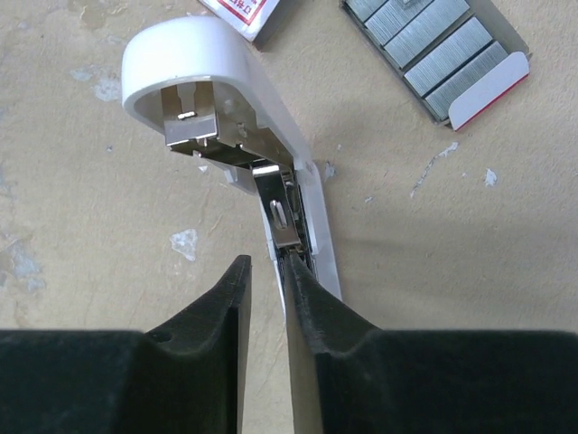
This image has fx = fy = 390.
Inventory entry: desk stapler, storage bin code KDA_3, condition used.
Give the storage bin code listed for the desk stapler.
KDA_3
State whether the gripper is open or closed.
Slightly open
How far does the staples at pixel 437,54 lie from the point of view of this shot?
The staples at pixel 437,54 sits about 16.7 cm away.
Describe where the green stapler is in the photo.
There is no green stapler; the stapler in view is white, and it lies left of centre.
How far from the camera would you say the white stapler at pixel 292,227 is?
It's about 15.8 cm away.
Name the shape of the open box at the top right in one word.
Rectangular
